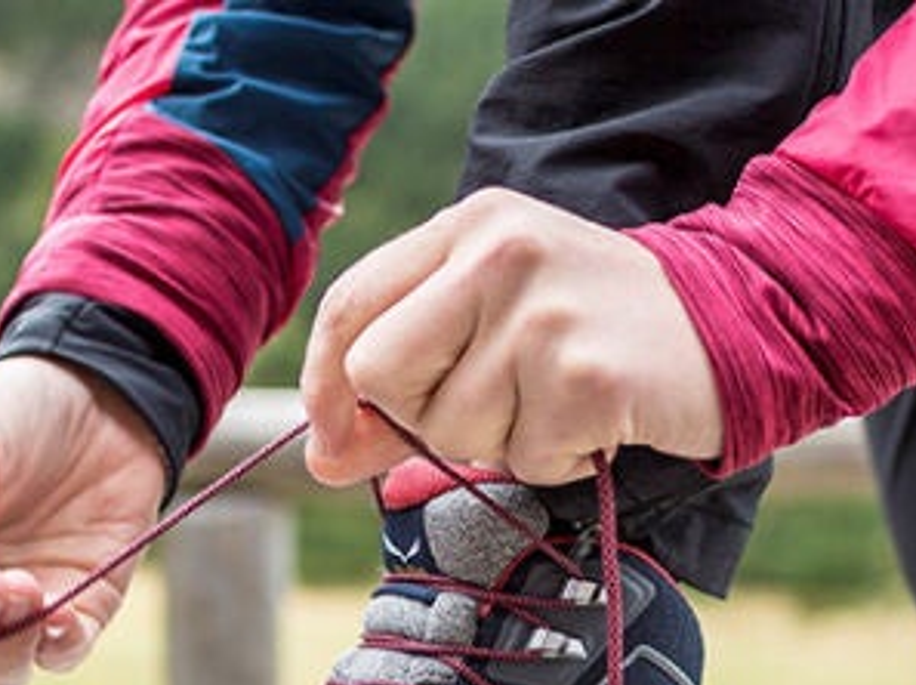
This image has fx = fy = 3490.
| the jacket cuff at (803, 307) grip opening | 9.6 centimeters |
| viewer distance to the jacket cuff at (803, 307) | 111.1 centimeters |
